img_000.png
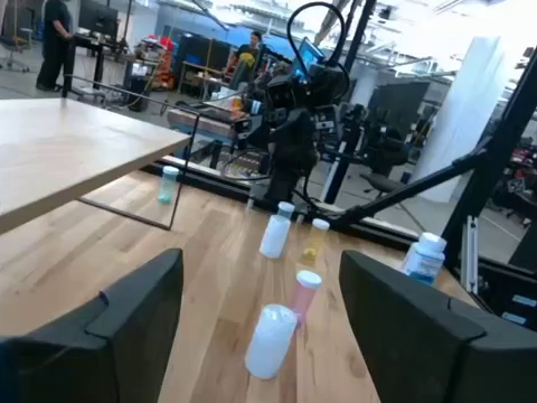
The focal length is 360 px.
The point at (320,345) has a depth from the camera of three hundred ninety-six millimetres.
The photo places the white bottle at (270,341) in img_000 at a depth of three hundred eleven millimetres.
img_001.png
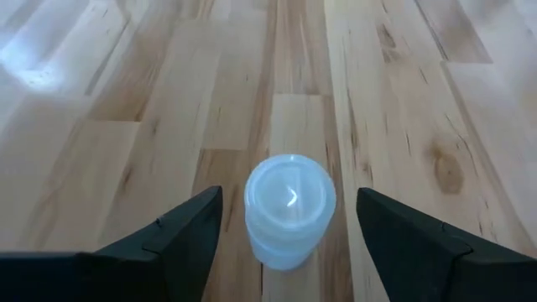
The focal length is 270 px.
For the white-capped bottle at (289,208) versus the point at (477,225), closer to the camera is the white-capped bottle at (289,208).
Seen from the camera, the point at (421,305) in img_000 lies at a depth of seventy-four millimetres.
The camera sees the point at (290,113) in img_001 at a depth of one hundred eighty-seven millimetres.
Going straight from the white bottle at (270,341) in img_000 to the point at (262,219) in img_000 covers four hundred millimetres.
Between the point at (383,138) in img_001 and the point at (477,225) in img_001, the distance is seventy millimetres.
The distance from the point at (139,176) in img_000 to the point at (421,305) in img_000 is seven hundred ten millimetres.
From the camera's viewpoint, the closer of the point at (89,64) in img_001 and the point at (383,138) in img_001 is the point at (383,138) in img_001.
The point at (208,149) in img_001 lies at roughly one hundred seventy-two millimetres from the camera.
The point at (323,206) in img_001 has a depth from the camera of eighty-nine millimetres.
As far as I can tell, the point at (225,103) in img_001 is one hundred ninety-one millimetres from the camera.
